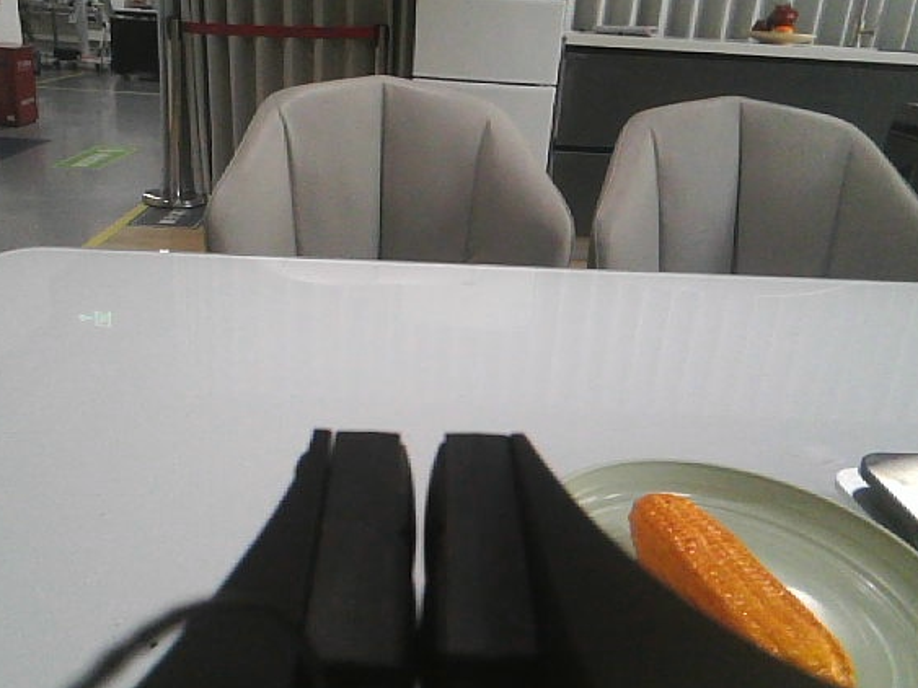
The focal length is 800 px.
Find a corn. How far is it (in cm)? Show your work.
Location: (687, 548)
Endpoints: (633, 507), (855, 676)
Size in pixels = √((855 - 633)² + (676 - 507)²) = 279 px
True size ≈ 12.0 cm
Distance = focal length × true size / size in pixels = 800 × 12.0 / 279 = 34.4 cm
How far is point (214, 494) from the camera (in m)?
0.456
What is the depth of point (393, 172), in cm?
114.3
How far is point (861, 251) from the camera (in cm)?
111.7
